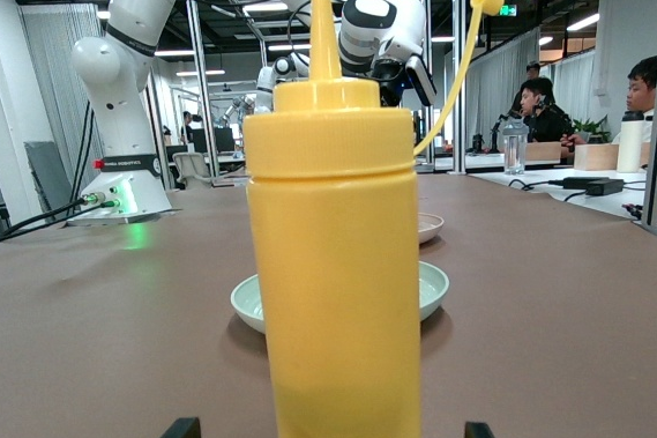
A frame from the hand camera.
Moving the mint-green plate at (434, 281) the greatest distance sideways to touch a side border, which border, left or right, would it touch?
left
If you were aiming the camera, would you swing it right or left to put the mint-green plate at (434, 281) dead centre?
right
